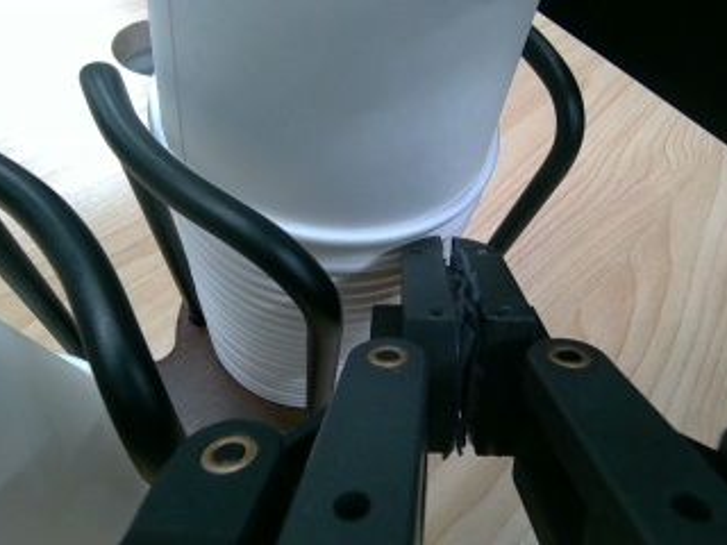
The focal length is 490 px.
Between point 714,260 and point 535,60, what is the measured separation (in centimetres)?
22.1

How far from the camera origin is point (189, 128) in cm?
8.2

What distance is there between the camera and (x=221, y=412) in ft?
0.573

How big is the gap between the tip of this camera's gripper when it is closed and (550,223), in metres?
0.171

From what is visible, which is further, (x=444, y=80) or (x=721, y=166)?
(x=721, y=166)

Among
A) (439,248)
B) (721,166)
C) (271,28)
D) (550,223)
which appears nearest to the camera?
(271,28)

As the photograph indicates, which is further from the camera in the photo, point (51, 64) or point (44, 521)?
point (51, 64)

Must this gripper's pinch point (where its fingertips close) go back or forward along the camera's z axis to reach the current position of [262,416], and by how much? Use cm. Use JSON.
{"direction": "forward", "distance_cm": 6.4}

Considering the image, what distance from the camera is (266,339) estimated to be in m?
0.131

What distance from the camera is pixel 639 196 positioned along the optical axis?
10.98 inches

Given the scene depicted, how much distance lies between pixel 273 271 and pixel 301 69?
29 mm

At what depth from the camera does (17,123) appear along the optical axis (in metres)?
0.241

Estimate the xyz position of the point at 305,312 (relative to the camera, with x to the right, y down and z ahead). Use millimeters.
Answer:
(-9, 6, 75)

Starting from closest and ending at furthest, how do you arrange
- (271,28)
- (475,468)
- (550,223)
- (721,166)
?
(271,28) → (475,468) → (550,223) → (721,166)

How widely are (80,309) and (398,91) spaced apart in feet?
0.173

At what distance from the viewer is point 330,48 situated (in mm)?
68

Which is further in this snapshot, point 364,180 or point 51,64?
point 51,64

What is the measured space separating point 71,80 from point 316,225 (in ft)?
0.797

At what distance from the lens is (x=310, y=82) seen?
0.236 feet

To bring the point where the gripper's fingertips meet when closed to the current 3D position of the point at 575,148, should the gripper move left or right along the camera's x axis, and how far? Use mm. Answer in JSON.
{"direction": "right", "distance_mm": 32}

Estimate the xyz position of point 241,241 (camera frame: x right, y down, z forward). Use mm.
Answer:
(-17, -4, 70)

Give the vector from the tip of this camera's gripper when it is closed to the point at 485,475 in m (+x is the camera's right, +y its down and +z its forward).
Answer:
(0.029, 0.076, 0.075)

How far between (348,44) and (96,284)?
1.81 inches

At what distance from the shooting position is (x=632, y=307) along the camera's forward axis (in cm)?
23.6

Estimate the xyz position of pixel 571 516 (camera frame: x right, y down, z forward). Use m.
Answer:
(0.028, 0.032, 0.063)

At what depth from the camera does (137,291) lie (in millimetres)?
206
